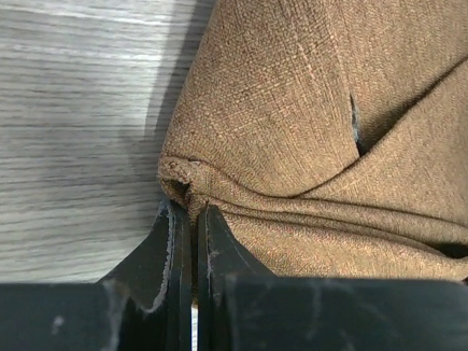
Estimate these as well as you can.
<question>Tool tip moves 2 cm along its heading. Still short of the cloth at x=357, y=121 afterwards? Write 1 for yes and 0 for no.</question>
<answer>1</answer>
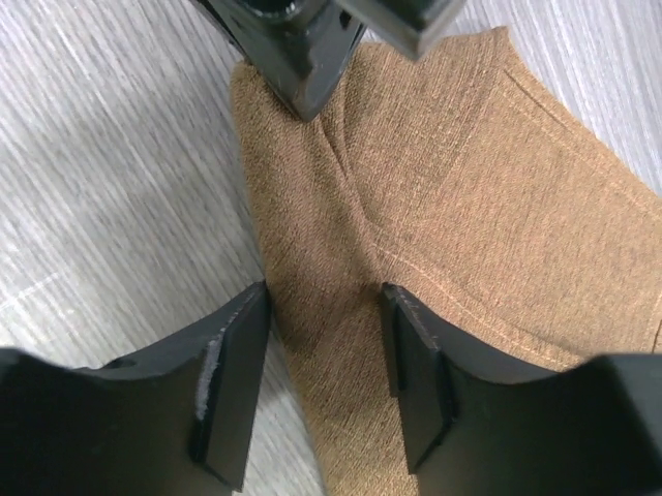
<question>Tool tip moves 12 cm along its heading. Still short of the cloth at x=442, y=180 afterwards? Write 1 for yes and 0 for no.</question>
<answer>0</answer>
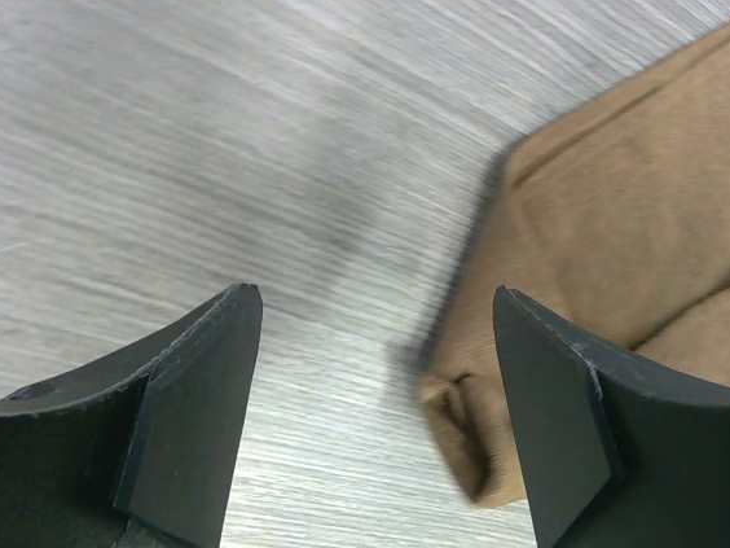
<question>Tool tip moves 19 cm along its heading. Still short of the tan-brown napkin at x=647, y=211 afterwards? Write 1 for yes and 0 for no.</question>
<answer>0</answer>
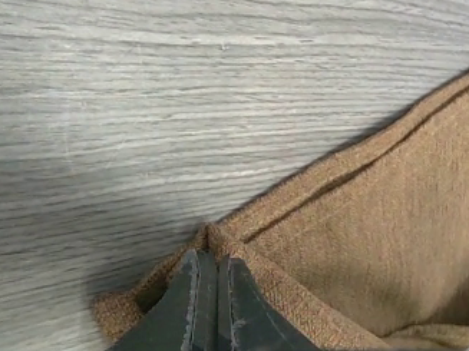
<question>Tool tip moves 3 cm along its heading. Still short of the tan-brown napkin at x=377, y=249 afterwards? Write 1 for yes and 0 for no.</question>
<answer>1</answer>
